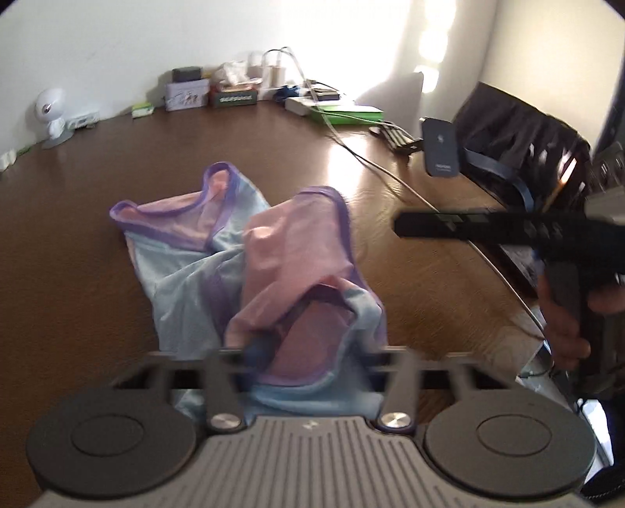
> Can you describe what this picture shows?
A crumpled light blue and pink cloth with purple trim lies on a brown table, with a dark gripper in the foreground, a hand holding a black device on the right, and small boxes and cables near the wall.
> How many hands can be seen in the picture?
One hand
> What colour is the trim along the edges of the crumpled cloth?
Purple
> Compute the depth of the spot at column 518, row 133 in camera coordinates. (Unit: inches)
25.3
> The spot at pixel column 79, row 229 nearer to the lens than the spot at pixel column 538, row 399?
no
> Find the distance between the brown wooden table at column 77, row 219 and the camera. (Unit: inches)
10.3
